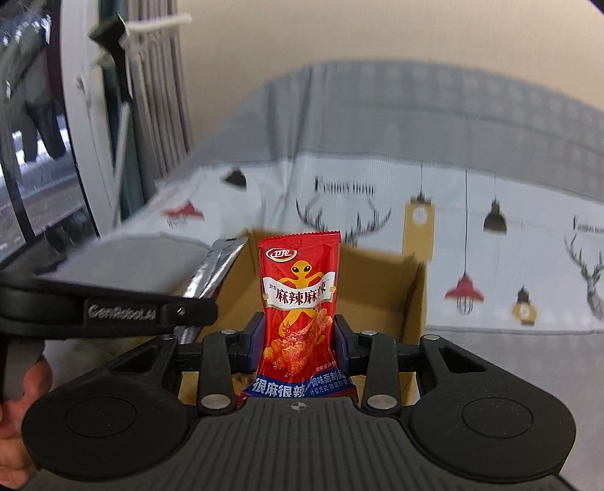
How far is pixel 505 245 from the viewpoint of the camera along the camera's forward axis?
44.8 centimetres

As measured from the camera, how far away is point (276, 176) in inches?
23.22

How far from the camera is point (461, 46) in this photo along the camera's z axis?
0.496 metres

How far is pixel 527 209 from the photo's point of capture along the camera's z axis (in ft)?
1.449

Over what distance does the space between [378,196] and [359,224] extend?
6.7 centimetres

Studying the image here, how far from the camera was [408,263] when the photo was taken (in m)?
0.375

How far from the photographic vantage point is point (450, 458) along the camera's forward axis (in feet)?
0.121

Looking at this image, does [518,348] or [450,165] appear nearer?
[518,348]

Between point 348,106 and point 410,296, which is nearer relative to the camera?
point 410,296

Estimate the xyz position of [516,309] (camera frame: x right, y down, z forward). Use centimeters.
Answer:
(40.2, 10.3, 40.8)

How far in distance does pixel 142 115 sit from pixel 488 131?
0.869 meters

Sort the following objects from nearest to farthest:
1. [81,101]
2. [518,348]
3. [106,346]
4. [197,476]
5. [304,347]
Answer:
[197,476], [304,347], [106,346], [518,348], [81,101]

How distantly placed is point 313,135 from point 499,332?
53.5cm

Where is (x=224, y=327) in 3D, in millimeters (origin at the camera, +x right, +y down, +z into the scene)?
(-116, 110, 408)

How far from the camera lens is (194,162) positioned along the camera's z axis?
25.48 inches

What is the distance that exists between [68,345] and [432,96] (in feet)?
2.435

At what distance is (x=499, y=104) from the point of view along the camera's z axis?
44.5 centimetres

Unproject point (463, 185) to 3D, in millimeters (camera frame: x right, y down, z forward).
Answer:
(322, -137, 483)

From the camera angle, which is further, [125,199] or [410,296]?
[125,199]

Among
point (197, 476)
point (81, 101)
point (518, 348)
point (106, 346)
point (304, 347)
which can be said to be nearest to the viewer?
point (197, 476)

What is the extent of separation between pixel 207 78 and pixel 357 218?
2.472 feet

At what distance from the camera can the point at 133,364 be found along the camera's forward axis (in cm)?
7.2

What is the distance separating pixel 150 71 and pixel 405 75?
0.759m
